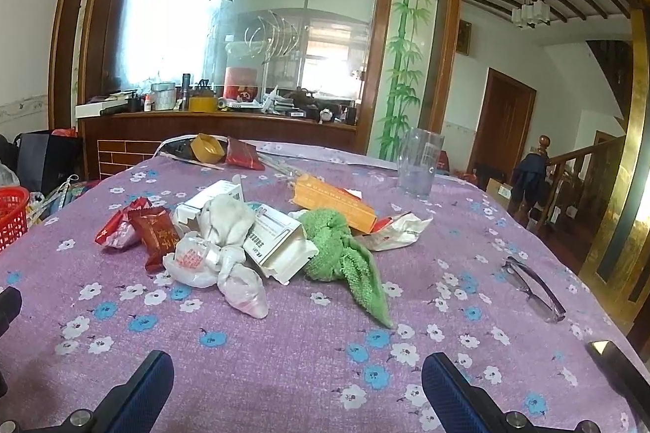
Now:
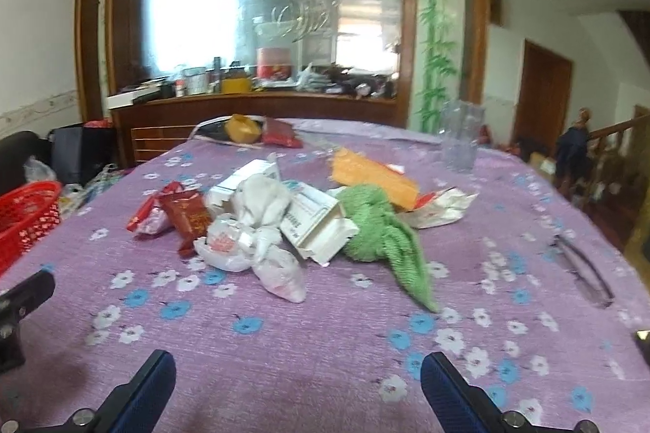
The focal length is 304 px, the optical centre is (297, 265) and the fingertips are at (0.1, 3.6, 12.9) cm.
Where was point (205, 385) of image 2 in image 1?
[176, 395]
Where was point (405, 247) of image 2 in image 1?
[362, 268]
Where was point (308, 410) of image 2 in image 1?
[275, 416]
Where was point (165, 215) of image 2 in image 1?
[133, 230]
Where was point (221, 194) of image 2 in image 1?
[188, 213]
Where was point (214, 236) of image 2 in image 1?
[182, 253]
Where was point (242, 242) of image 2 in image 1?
[209, 260]
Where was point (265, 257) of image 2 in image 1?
[230, 275]
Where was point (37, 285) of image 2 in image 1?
[7, 305]
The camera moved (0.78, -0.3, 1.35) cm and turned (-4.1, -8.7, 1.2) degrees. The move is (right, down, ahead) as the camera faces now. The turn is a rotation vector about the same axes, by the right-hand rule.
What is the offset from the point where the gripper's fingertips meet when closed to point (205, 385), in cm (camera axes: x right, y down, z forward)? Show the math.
Match in image 1: (176, 395)
Lens distortion: too large to triangulate
Estimated depth ~ 16.3 cm
Right of the camera ~ -5.4 cm
Down from the camera ~ 7.1 cm
Offset = (right, down, depth) - fingertips = (-5.4, 7.1, 16.3) - (0.1, 3.6, 12.9) = (-5.5, 3.5, 3.4) cm
If I closed now, would that point be between the fingertips? no
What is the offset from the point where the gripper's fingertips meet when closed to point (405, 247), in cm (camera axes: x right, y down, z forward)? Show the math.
Match in image 1: (362, 268)
Lens distortion: small
Without the rotation = (362, 268) rotated by (4.1, 8.7, -1.2) degrees = (412, 244)
Disparity in x = 412 - 405 = 7 px, too small to triangulate
Estimated depth ~ 23.5 cm
Right of the camera ~ 8.7 cm
Down from the camera ~ -1.5 cm
Offset = (right, down, depth) - fingertips = (8.7, -1.5, 23.5) - (0.1, 3.6, 12.9) = (8.6, -5.1, 10.6) cm
If I closed now, would that point be between the fingertips? no
